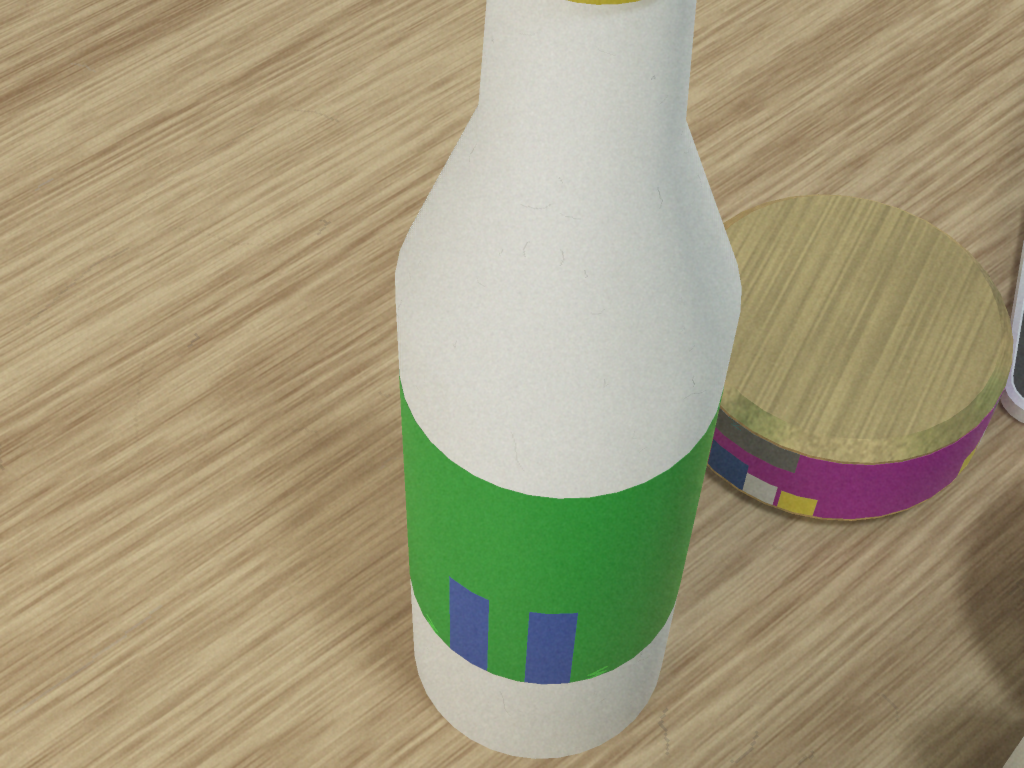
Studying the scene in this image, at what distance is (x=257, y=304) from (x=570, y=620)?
168 mm

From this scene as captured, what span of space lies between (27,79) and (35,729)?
0.21 metres

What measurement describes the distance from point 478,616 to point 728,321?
90 millimetres

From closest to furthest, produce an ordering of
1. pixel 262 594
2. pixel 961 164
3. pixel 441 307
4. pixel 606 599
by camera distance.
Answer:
pixel 441 307 → pixel 606 599 → pixel 262 594 → pixel 961 164

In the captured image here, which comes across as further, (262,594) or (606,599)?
(262,594)

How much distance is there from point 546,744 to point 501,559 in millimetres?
83

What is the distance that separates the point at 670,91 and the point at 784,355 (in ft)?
0.59

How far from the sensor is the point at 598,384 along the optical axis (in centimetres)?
26.7

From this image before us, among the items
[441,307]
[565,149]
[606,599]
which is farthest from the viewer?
[606,599]

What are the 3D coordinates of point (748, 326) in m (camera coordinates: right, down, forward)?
(0.059, -0.014, 0.413)

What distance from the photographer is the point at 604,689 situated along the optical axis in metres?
0.36

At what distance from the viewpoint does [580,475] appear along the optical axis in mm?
284

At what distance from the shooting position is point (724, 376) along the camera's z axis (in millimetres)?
292

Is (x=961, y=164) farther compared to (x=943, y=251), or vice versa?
(x=961, y=164)

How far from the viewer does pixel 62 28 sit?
0.52 metres

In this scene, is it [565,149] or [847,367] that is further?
[847,367]

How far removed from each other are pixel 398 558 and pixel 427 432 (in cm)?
12.4

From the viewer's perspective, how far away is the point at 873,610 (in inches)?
16.05

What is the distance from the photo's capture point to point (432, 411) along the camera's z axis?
28.7 centimetres

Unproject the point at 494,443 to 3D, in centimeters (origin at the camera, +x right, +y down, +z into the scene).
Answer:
(-0.3, 1.0, 28.0)

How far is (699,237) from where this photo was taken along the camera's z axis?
264 millimetres

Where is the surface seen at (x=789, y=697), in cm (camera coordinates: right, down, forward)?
(6.6, 7.4, 39.4)

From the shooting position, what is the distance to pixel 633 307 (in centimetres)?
26.0
